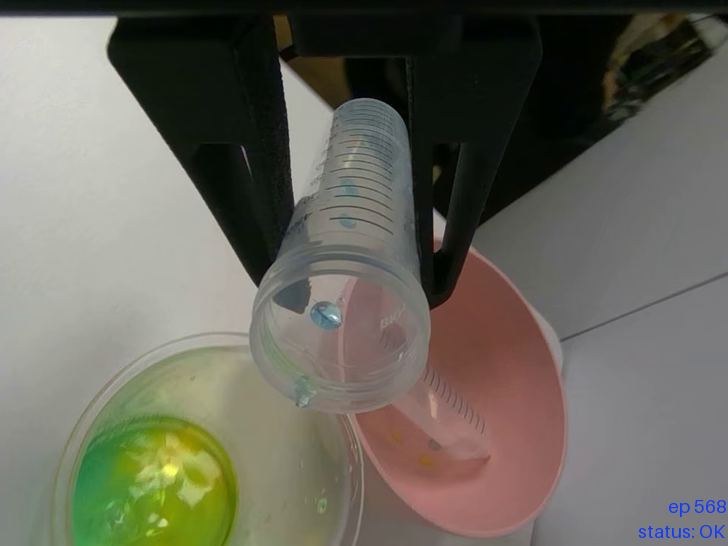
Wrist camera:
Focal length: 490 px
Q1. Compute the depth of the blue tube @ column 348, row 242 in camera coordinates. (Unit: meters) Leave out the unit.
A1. 0.10

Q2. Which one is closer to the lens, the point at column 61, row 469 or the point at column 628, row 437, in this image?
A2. point at column 61, row 469

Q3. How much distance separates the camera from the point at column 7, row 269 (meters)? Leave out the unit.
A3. 0.22

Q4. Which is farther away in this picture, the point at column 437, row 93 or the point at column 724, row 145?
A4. point at column 724, row 145

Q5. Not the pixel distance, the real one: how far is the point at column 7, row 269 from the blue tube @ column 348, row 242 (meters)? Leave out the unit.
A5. 0.19

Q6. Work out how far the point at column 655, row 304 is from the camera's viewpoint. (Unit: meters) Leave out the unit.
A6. 0.36

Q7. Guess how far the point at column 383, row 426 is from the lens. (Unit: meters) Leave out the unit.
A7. 0.27

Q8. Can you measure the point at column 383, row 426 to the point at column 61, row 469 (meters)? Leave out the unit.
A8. 0.15

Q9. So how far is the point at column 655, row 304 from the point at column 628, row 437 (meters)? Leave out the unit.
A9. 0.12

